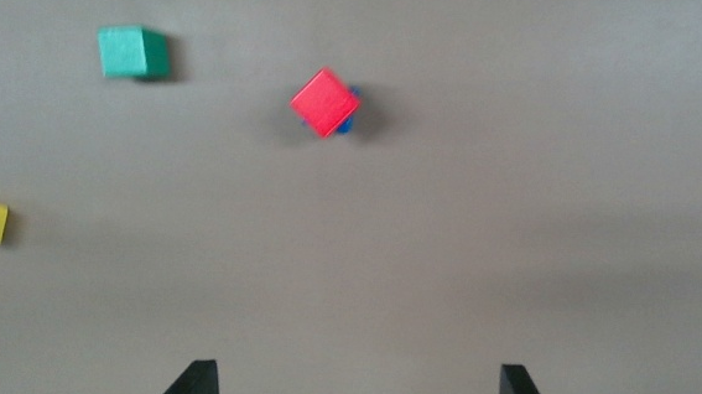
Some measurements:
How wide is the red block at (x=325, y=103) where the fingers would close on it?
2.0in.
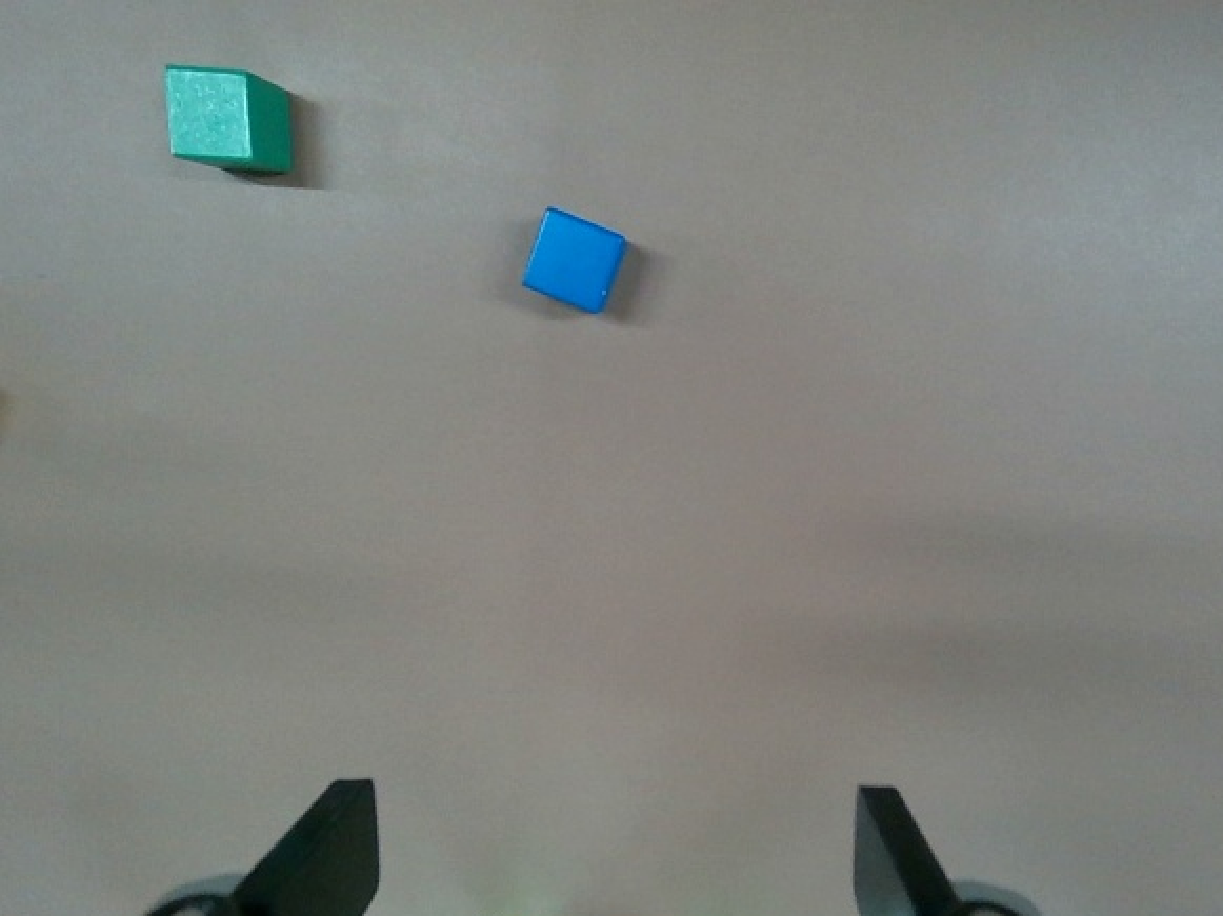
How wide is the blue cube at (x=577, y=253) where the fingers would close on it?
2.0in.
